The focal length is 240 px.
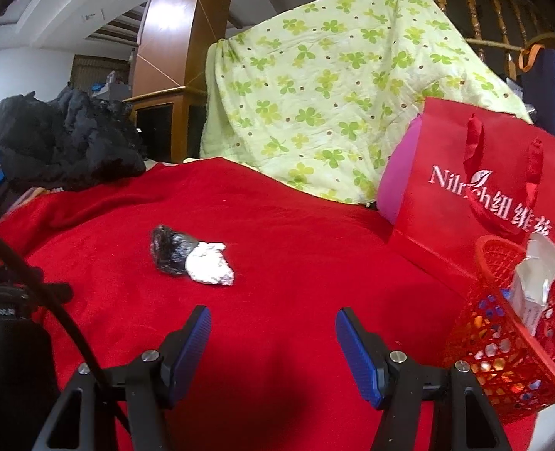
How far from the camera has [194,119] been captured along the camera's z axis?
3.613ft

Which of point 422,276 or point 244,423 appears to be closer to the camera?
point 244,423

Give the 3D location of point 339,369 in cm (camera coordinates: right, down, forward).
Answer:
(6.3, 14.1, 19.8)

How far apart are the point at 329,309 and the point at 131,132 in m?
1.13

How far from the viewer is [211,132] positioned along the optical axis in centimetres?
115.5

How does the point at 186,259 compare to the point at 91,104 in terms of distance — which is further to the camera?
the point at 91,104

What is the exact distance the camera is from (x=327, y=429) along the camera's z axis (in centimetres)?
13.9

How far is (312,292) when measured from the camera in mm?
316

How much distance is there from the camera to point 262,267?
364mm

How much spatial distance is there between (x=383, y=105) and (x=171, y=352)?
3.416 feet

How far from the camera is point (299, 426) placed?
14.1 cm

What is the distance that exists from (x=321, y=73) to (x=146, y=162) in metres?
0.92

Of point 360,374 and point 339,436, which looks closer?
point 360,374

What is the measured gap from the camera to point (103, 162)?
1.834 feet

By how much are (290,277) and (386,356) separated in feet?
0.90

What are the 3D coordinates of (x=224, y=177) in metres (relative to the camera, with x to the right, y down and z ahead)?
(-0.174, -0.161, 0.768)

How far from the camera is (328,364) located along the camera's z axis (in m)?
0.20

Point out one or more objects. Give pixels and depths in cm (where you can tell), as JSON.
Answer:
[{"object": "red mesh basket", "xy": [513, 340]}, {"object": "green clover blanket", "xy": [324, 90], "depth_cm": 98.0}, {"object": "red paper bag", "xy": [479, 190]}]
